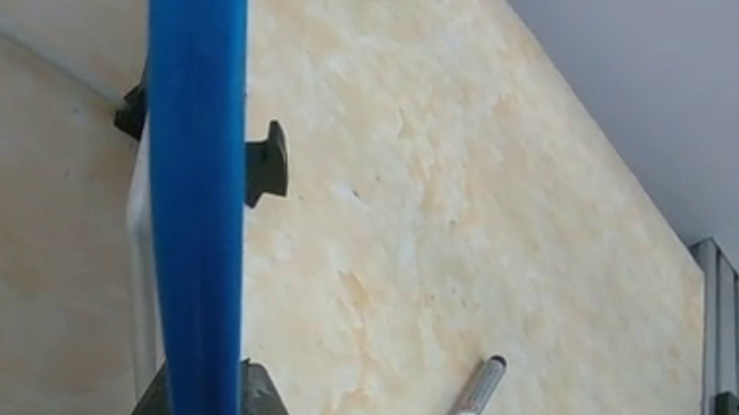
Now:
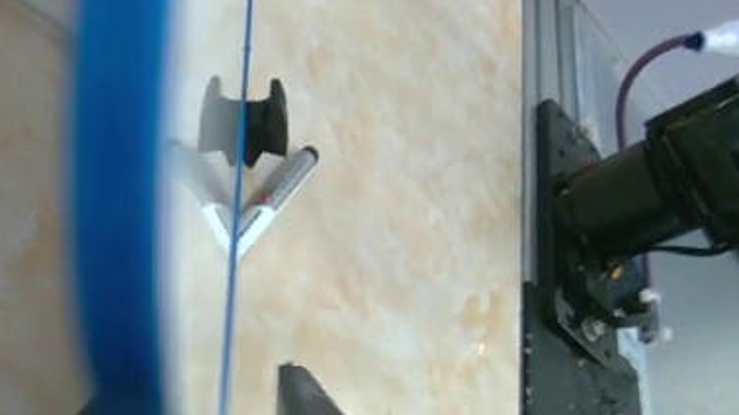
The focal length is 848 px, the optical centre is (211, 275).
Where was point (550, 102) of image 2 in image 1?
[729, 395]
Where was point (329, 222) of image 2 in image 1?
out of view
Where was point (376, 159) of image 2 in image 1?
out of view
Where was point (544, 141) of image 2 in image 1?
out of view
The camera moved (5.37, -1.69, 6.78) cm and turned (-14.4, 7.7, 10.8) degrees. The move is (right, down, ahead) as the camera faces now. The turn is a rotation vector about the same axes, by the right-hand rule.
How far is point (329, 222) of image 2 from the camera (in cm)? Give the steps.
Match in image 1: out of view, so can't triangulate
Depth by eye ≈ 37.2 cm
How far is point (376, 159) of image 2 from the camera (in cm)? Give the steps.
Match in image 1: out of view, so can't triangulate
Depth by eye ≈ 42.0 cm
